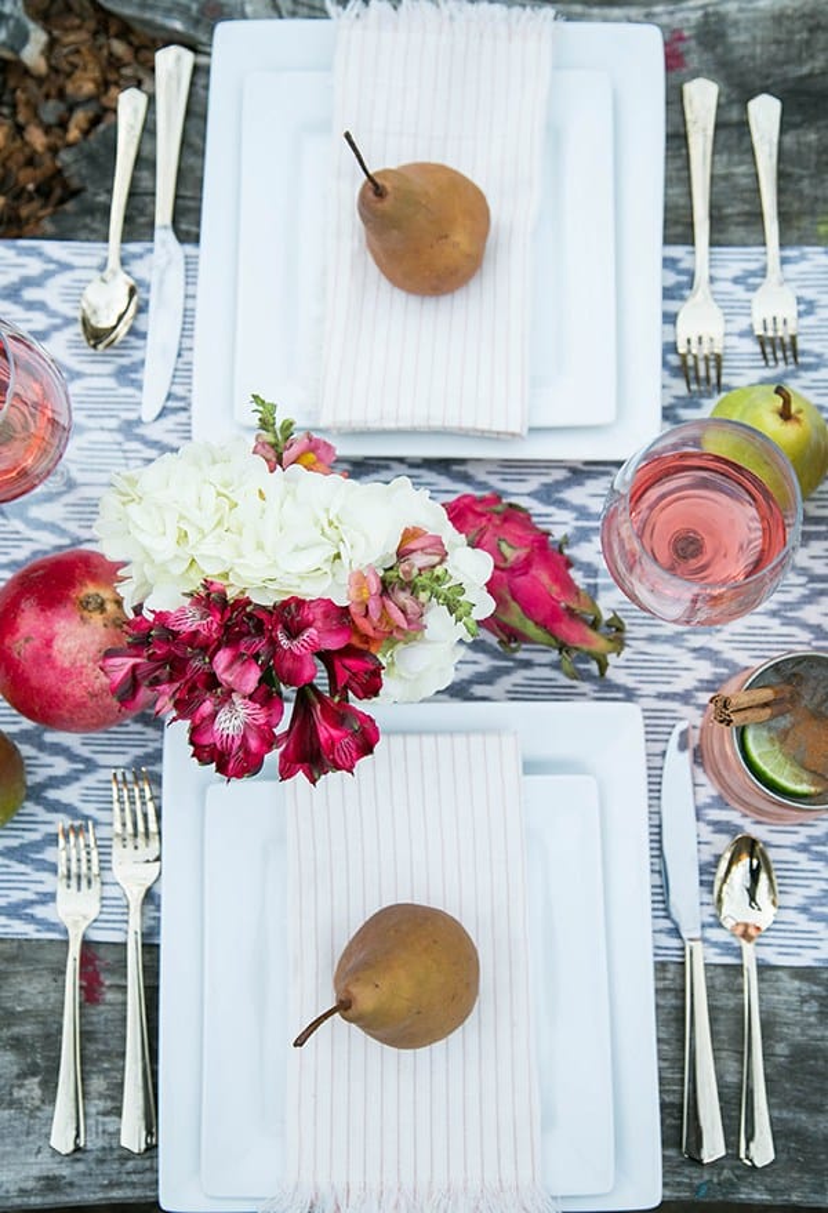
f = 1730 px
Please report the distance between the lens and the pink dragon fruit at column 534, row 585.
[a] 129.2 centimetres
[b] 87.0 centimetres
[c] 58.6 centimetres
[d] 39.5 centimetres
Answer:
[b]
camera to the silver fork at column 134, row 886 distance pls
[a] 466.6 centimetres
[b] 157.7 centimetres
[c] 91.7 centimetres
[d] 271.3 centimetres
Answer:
[c]
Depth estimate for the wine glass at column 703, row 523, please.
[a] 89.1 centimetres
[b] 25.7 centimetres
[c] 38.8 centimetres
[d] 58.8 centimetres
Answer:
[a]
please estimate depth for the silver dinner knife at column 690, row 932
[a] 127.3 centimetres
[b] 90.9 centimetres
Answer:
[b]
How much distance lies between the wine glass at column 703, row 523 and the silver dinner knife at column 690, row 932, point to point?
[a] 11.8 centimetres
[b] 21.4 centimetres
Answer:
[b]
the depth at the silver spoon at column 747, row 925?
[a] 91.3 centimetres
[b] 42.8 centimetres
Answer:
[a]
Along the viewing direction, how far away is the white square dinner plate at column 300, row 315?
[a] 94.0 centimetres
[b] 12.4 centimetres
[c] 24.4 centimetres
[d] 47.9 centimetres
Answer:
[a]
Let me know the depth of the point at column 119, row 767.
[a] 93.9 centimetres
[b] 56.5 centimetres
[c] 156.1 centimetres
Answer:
[a]
